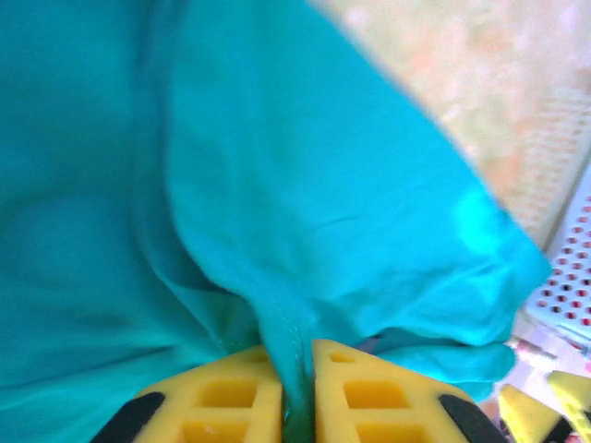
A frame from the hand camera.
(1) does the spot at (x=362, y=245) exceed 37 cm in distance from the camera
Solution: No
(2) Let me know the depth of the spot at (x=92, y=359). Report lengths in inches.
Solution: Approximately 4.1 in.
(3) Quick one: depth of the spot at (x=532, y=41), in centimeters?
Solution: Estimated at 24.6 cm.
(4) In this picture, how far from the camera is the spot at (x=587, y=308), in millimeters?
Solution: Around 418 mm.
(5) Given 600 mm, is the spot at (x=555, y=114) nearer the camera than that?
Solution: Yes
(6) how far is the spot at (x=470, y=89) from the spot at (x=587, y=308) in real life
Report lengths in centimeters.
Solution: I'd say 36.2 cm.
